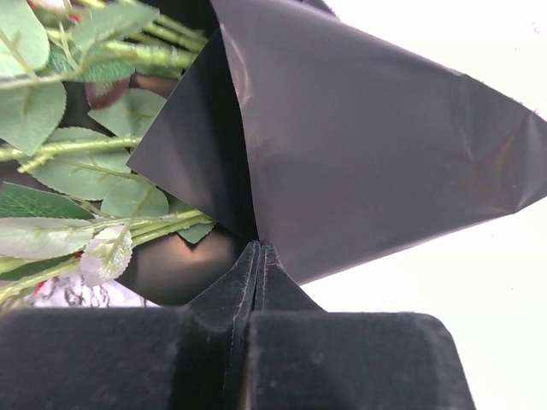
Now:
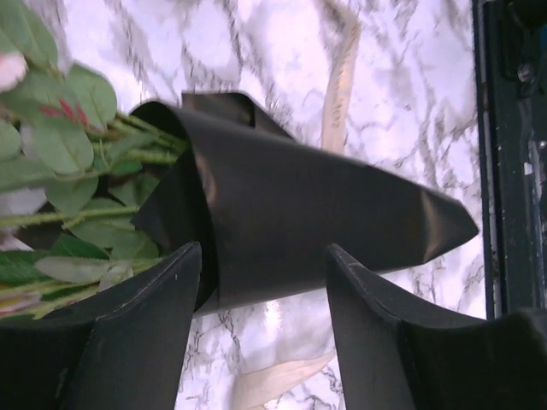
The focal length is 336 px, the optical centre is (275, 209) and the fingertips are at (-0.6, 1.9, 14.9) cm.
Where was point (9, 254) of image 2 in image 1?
out of view
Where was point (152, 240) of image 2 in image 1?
[158, 189]
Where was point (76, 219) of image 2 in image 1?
[40, 159]
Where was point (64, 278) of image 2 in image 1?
[21, 252]
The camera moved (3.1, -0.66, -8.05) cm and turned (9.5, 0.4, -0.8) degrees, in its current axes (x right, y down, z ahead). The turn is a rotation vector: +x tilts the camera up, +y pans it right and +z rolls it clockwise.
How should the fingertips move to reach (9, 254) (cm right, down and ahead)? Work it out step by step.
Match in image 1: out of view, so can't triangulate
Depth ≈ 20.6 cm
Right of the camera ≈ -16.6 cm
Down from the camera ≈ 2.9 cm
From the fingertips = (right, down, depth) − fingertips = (-16.6, 2.9, 20.6) − (-0.6, 1.9, 14.9) = (-16.0, 1.0, 5.7) cm
Between the fingers? no
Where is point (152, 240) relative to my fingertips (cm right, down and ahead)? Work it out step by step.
Match in image 1: (158, 189)
Lens distortion: small
With the camera's turn undone = (158, 189) rotated by (-9.5, -0.4, 0.8) degrees = (155, 243)
Disparity in x = 155 − 152 = 3 px, too small to triangulate
Depth ≈ 24.8 cm
Right of the camera = (x − centre x) × depth / focal length = (152 − 275) × 24.8 / 336 = -9.1 cm
Down from the camera = (y − centre y) × depth / focal length = (240 − 209) × 24.8 / 336 = 2.3 cm
From the fingertips = (right, down, depth) − fingertips = (-9.1, 2.3, 24.8) − (-0.6, 1.9, 14.9) = (-8.5, 0.4, 9.9) cm
Between the fingers? no
